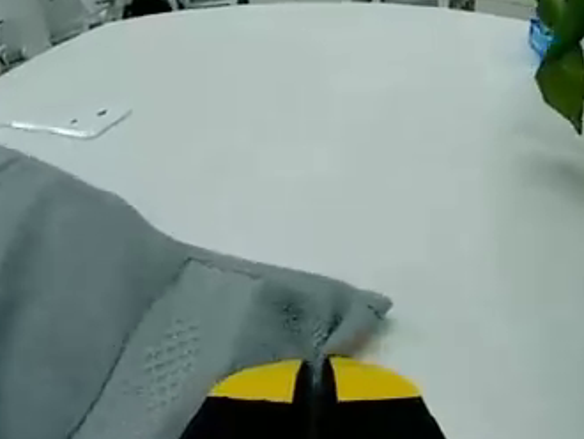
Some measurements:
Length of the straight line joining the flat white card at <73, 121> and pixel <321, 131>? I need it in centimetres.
27.9 cm
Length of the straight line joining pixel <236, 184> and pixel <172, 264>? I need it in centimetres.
7.9 cm
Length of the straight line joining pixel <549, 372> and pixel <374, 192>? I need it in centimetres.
13.5 cm
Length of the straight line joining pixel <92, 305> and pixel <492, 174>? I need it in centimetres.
23.4 cm
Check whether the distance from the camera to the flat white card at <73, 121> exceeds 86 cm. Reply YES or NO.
NO
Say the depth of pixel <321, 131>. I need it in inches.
10.6 in
